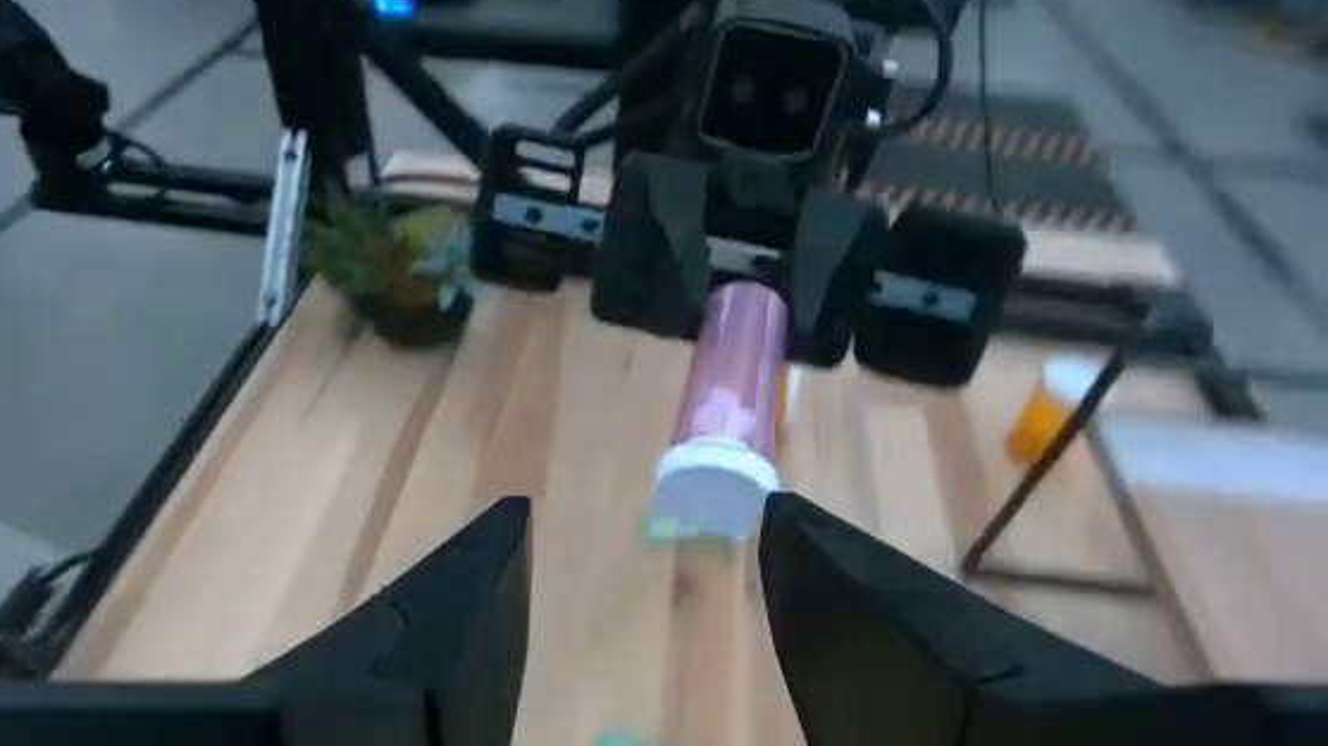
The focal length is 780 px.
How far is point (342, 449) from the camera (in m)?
0.520
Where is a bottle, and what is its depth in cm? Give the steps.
Position in the image: (735, 373)
Endpoints: (679, 407), (779, 414)
Size in pixels = √((779 - 679)² + (414 - 407)²) = 100 px
Physical size ≈ 2.3 cm
Distance from the camera = focal length · physical size / size in pixels = 780 · 2.3 / 100 = 17.9 cm
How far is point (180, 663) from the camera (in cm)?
41.0
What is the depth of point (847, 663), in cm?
7.8
